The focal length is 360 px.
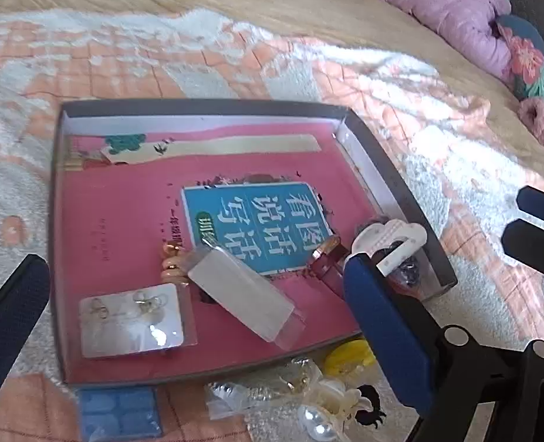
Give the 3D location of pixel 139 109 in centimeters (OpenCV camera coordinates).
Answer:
(-11.5, -9.7, 29.1)

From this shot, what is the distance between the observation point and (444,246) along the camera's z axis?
0.35 metres

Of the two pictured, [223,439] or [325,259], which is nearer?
[223,439]

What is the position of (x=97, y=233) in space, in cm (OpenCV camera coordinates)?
(-12.4, 1.2, 23.8)

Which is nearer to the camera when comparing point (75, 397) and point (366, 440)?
point (75, 397)

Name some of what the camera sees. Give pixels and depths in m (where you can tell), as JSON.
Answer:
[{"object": "grey-rimmed box", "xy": [189, 107], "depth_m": 0.311}, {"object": "clear packet", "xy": [240, 299]}, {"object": "blue card", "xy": [120, 416], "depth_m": 0.159}]

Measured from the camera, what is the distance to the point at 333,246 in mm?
269

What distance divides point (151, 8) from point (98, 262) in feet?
1.53

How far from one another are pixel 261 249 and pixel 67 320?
0.15 metres

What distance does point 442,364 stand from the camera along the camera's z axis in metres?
0.07

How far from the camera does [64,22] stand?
38.4 centimetres

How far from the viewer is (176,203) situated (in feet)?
0.91

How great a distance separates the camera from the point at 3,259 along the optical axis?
0.653ft

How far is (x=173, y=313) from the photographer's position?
7.88 inches

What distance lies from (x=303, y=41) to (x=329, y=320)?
471mm

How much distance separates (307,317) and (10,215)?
23.2 cm

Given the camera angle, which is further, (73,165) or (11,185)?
(73,165)

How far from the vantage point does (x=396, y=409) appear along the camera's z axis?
0.775 feet
